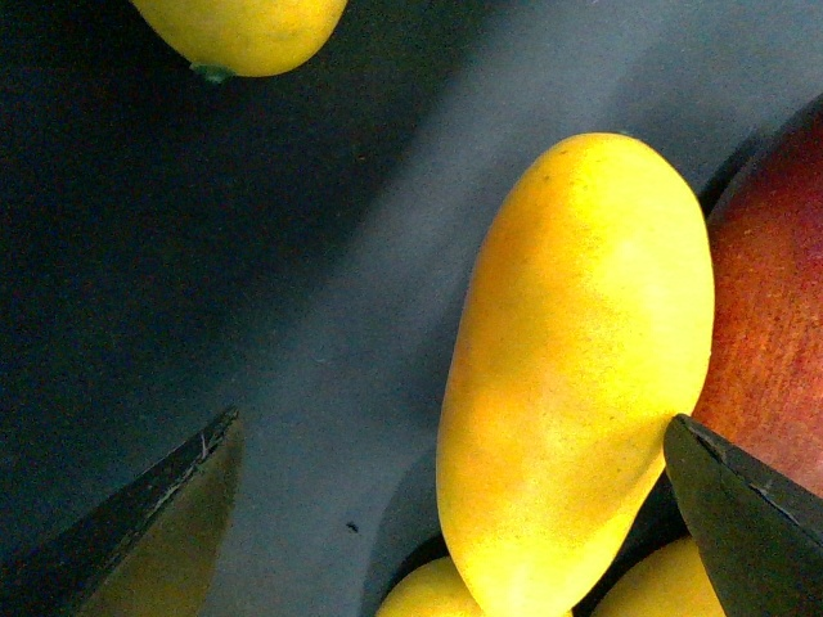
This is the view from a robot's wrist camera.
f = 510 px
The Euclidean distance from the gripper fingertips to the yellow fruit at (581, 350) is 2.9 cm.
